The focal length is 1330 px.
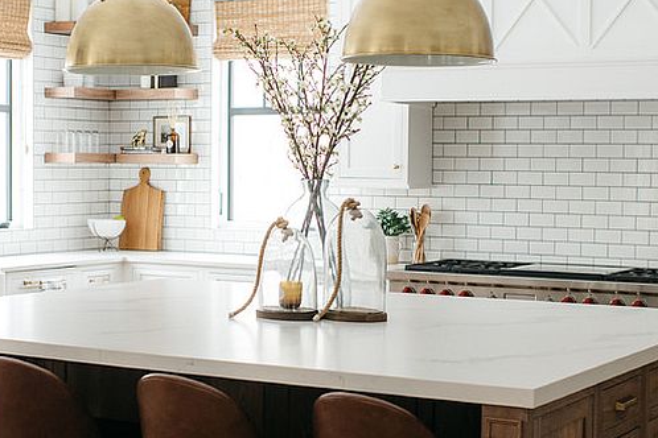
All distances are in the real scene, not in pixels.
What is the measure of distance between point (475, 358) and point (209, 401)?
751 millimetres

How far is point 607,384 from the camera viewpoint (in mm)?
3820

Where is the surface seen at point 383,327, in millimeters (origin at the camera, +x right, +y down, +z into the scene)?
(181, 360, 4385)

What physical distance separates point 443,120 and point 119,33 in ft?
12.1

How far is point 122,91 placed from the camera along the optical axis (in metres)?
8.57

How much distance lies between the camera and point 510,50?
22.5ft

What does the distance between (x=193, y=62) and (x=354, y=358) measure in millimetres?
1203

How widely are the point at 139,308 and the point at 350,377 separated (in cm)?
158

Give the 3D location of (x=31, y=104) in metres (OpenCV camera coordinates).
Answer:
(-1.86, -0.72, 8.26)

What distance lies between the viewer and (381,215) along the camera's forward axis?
24.8 ft

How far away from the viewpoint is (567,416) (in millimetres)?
3557

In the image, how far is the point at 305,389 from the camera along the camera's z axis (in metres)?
4.19

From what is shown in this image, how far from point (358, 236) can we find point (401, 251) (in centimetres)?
328

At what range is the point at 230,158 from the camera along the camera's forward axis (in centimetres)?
851

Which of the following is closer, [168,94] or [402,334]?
[402,334]

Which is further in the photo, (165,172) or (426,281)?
(165,172)

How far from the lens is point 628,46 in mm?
6590

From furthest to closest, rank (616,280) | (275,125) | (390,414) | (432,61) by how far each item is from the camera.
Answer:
1. (275,125)
2. (616,280)
3. (432,61)
4. (390,414)

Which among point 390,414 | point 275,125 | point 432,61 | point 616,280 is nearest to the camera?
point 390,414

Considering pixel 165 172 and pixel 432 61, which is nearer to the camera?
pixel 432 61

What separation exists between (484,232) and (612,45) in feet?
4.60

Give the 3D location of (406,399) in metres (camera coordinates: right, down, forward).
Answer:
(0.24, 0.56, 4.11)

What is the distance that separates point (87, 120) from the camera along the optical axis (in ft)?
28.6
